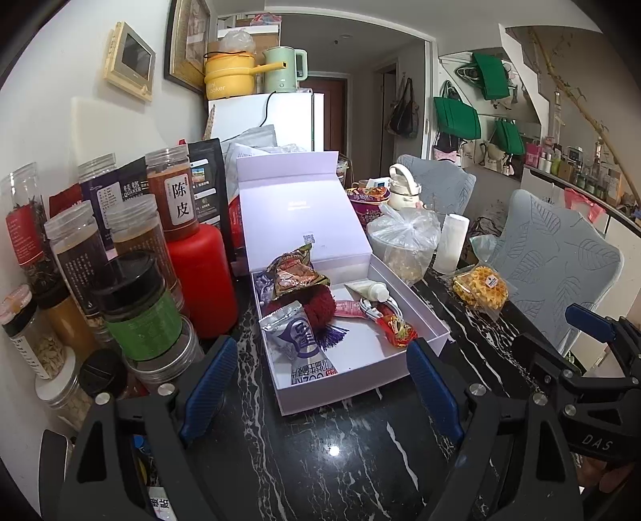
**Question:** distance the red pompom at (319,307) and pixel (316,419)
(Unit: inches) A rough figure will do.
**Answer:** Around 6 inches.

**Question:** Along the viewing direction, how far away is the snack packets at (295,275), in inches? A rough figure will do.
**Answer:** Around 14 inches.

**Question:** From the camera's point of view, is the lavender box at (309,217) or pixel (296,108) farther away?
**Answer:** Pixel (296,108).

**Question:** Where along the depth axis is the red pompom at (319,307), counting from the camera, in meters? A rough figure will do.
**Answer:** Around 0.33 meters.

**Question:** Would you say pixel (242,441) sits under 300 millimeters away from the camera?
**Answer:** Yep.

